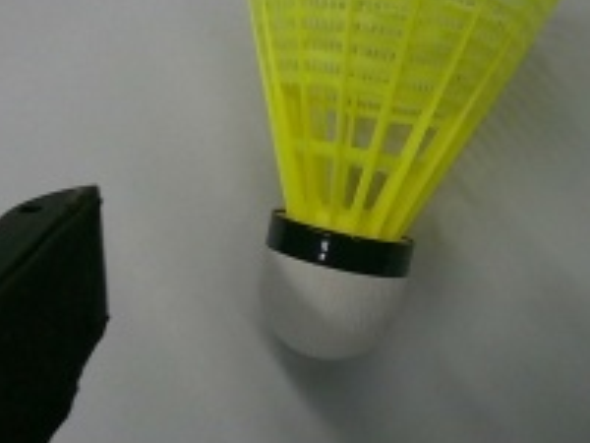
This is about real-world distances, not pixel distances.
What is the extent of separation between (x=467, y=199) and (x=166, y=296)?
2.62 inches

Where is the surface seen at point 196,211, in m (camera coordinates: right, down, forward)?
(-0.022, -0.002, 0.142)

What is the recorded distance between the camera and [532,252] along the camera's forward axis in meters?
0.128

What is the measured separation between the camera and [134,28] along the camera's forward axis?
15.6cm

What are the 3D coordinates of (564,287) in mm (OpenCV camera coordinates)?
(53, 13, 125)

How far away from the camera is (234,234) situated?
0.456 ft

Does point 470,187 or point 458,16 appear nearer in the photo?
point 458,16

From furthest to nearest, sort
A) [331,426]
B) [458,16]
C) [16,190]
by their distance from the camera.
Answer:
[16,190] > [331,426] > [458,16]

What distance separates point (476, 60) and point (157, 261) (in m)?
0.079

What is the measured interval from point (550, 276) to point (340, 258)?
0.047m

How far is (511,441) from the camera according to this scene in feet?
0.395

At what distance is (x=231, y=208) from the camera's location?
0.141 meters

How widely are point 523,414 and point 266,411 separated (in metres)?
0.049

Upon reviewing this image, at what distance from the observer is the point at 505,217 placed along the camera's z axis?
0.130m

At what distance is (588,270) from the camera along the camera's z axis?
0.411 ft

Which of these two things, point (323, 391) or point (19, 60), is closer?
point (323, 391)

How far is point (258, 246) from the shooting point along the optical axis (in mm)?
138

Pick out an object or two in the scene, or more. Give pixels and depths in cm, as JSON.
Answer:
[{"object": "shuttlecock", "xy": [387, 66], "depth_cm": 10.1}]
